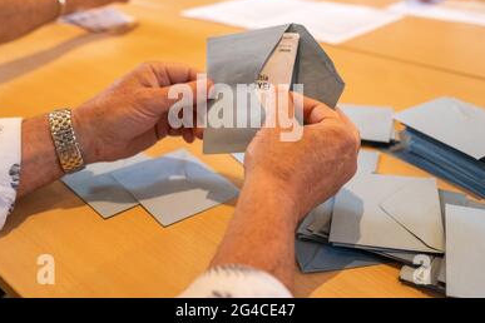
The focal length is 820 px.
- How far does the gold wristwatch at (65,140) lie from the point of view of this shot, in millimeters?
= 858
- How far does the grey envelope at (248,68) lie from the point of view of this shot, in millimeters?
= 821
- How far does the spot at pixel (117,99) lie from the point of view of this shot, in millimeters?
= 857
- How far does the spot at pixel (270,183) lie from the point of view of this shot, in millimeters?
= 740
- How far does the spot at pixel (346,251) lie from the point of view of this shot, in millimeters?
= 772
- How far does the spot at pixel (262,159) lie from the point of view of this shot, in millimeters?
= 758
